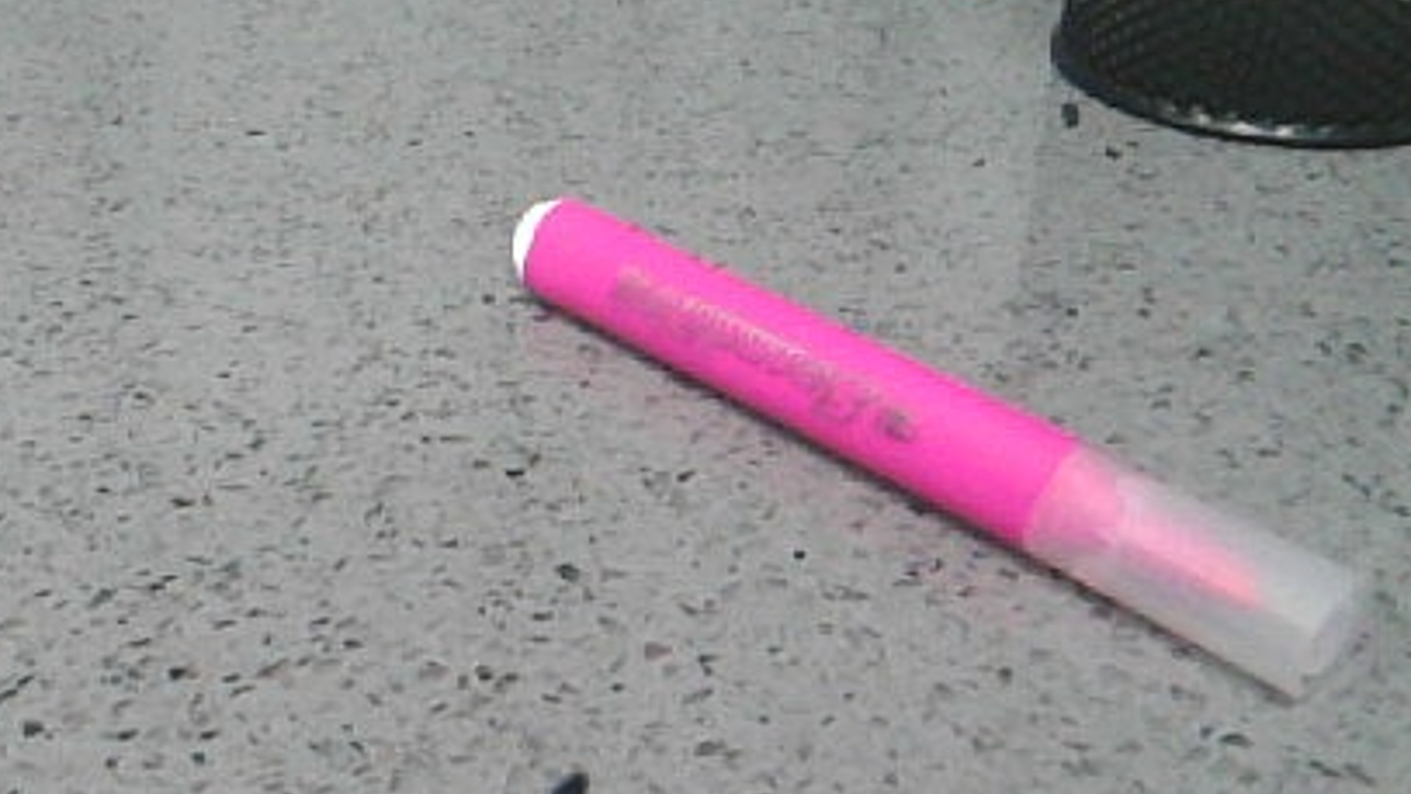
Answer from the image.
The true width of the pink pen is 16 millimetres.
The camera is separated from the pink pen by 211 millimetres.
